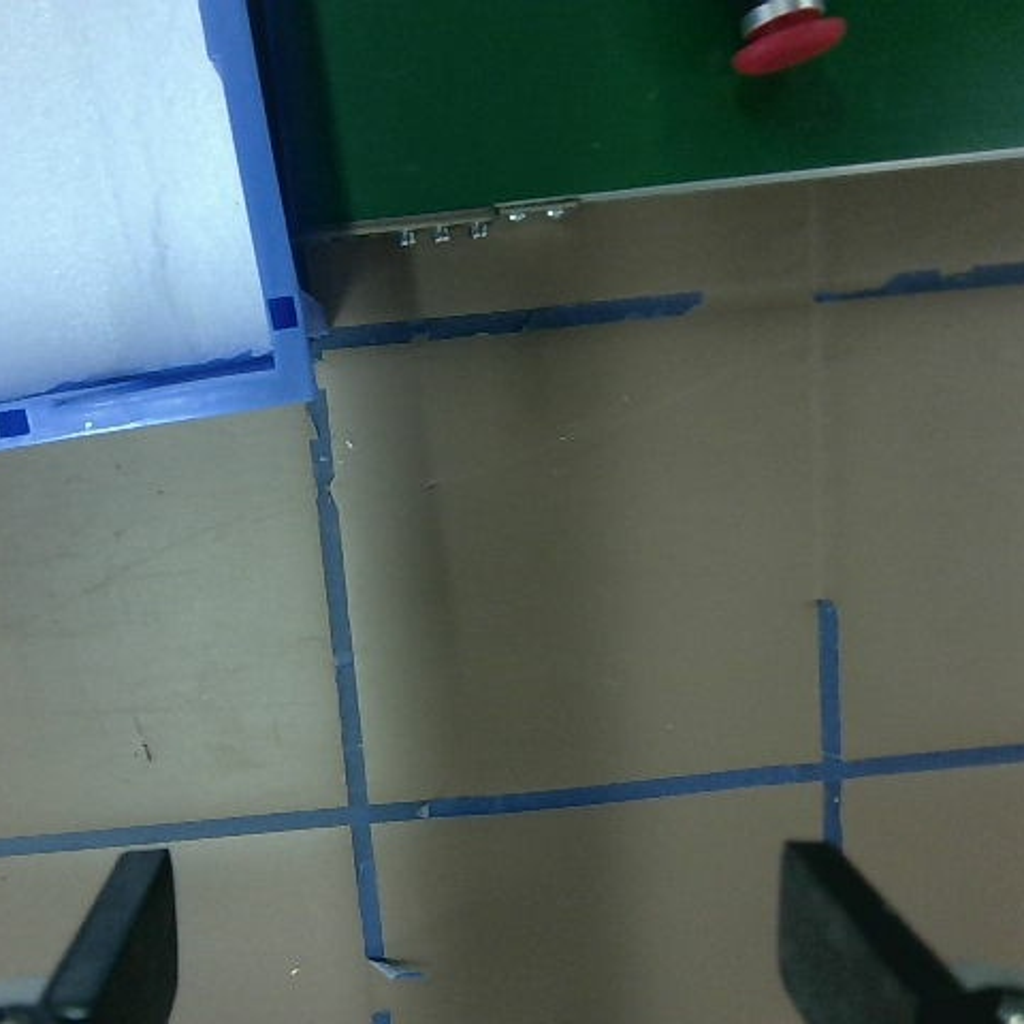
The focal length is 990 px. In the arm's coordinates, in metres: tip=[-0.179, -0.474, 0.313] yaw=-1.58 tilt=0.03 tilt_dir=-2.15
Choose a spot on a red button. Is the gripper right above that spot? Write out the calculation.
Red button: at (777, 52)
Where the gripper would land: (407, 550)
Offset right in the image ≈ 0.133 m
Offset up in the image ≈ 0.194 m
Image right, in the arm's axes = (cos(yaw), sin(yaw)) = (cos(-1.58), sin(-1.58)) = (-0.009, -1.000)
Image up, in the arm's axes = (-sin(yaw), cos(yaw)) = (1.000, -0.009)
Move = offset right × image right + offset up × image up = 0.133 × (-0.009, -1.000) + 0.194 × (1.000, -0.009) = (0.193, -0.135) m
Goal = tip + move = (-0.179, -0.474) + (0.193, -0.135) = (0.014, -0.609) m
Distance to move = √(0.193² + (-0.135)²) = 0.236 m
Lined up (within 0.02 m)? 0.236 ≥ 0.02, so no
